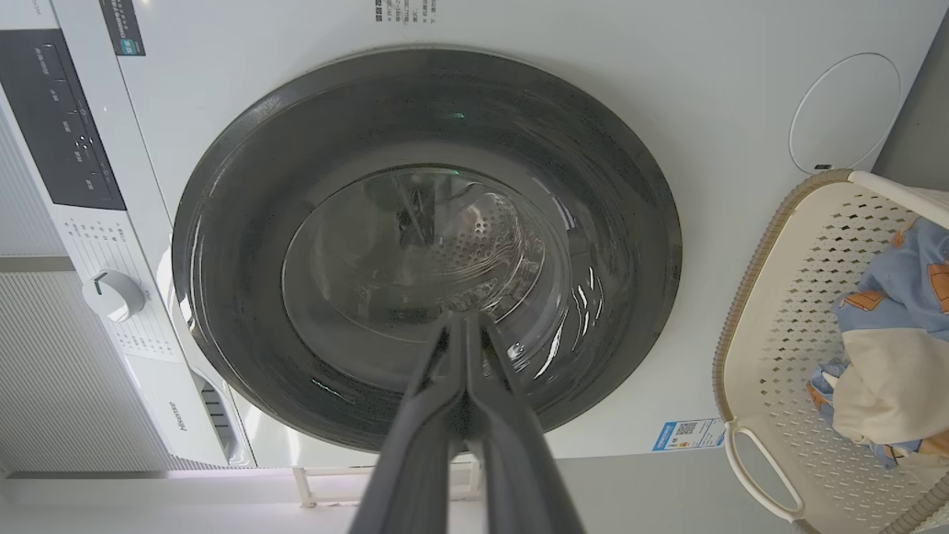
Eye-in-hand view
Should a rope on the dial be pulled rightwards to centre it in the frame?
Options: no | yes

yes

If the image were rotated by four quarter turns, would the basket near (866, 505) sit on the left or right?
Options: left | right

right

